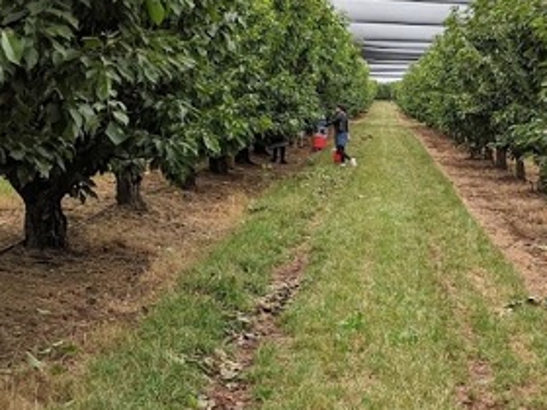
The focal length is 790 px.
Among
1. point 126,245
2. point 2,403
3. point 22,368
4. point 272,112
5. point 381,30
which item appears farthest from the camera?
point 381,30

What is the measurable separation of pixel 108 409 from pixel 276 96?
11.2m

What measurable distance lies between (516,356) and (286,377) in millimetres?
1529

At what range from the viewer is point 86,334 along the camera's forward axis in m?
5.71

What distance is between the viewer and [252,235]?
30.2 ft

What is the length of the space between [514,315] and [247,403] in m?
2.49

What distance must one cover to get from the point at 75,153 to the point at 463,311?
3.48 meters

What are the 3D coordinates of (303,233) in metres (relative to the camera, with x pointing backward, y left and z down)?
(-9.65, -0.38, 0.33)

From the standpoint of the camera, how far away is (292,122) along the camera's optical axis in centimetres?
1563

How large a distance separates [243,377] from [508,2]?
999cm

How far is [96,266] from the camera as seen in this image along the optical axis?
793 cm

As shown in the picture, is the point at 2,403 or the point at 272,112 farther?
the point at 272,112

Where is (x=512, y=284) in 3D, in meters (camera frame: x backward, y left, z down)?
(-7.06, -2.18, 0.73)

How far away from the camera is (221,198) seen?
42.2 ft

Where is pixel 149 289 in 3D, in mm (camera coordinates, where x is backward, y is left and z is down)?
(-7041, 1029, 707)

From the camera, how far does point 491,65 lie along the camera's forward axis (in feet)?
47.3

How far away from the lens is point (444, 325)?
576 centimetres

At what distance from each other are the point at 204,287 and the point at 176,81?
180 centimetres

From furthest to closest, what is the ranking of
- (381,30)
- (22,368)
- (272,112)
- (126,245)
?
1. (381,30)
2. (272,112)
3. (126,245)
4. (22,368)

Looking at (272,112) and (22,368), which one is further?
(272,112)

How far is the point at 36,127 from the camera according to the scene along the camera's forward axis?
542cm

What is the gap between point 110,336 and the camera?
549cm
